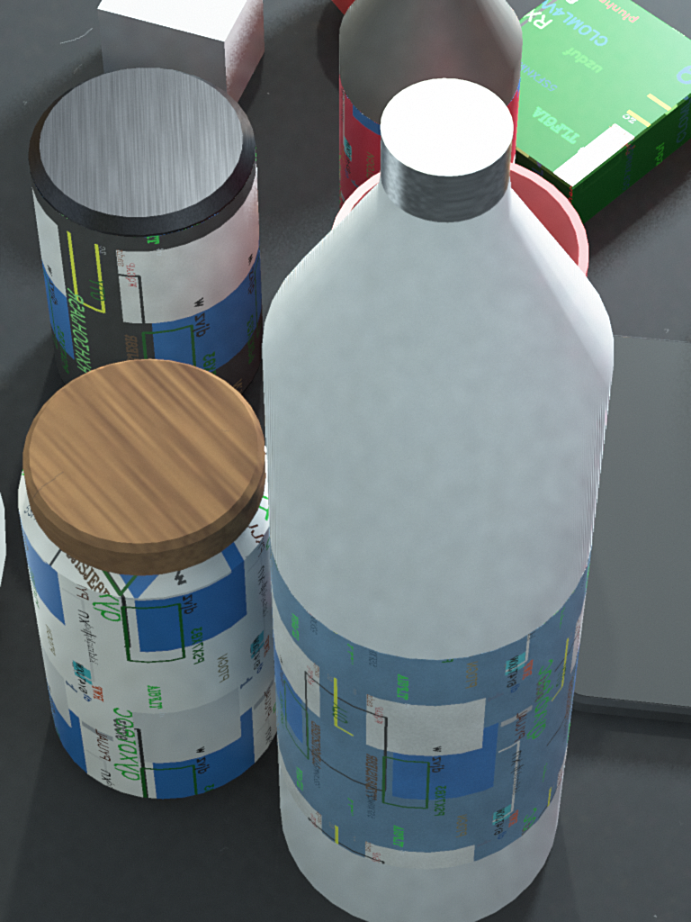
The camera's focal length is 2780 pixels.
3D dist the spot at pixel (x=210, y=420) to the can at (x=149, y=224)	10.9 centimeters
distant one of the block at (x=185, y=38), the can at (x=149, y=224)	the block
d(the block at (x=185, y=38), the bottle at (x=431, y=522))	39.8 centimeters
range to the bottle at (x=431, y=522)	68.2 centimeters
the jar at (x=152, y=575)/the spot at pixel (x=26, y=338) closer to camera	the jar at (x=152, y=575)
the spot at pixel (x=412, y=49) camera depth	91.0 centimeters
